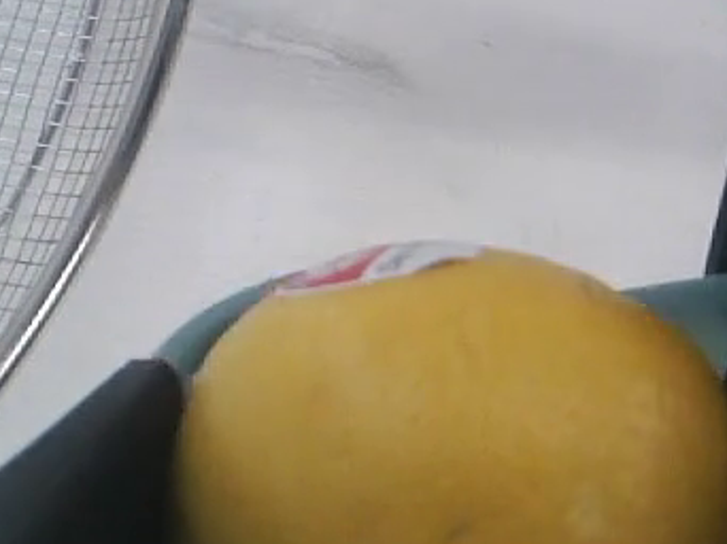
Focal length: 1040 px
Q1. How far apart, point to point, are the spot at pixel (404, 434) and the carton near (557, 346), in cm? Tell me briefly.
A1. This image doesn't seem to have a carton in it.

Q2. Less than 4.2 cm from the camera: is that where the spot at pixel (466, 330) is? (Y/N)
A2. N

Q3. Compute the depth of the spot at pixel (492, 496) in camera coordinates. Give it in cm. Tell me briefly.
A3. The distance between the lens and the spot at pixel (492, 496) is 8.7 cm.

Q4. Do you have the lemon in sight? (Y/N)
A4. Y

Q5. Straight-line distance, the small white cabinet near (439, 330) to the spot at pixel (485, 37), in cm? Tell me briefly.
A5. I'd need a view that shows the small white cabinet, and this one doesn't.

